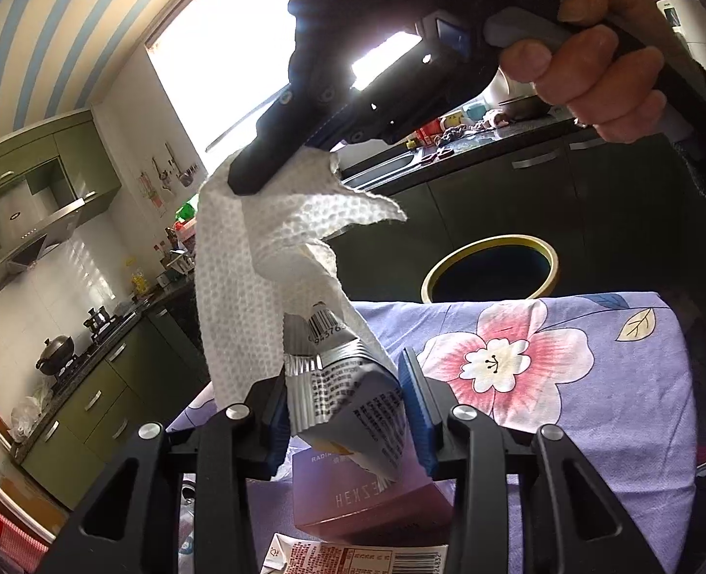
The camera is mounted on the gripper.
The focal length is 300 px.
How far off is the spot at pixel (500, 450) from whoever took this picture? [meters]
0.062m
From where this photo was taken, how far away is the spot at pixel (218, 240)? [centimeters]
11.2cm
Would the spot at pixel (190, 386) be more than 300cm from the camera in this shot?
no
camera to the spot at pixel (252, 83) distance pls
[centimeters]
125.1cm
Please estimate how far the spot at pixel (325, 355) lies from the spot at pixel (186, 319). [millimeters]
1525mm
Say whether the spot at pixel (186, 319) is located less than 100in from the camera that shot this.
yes
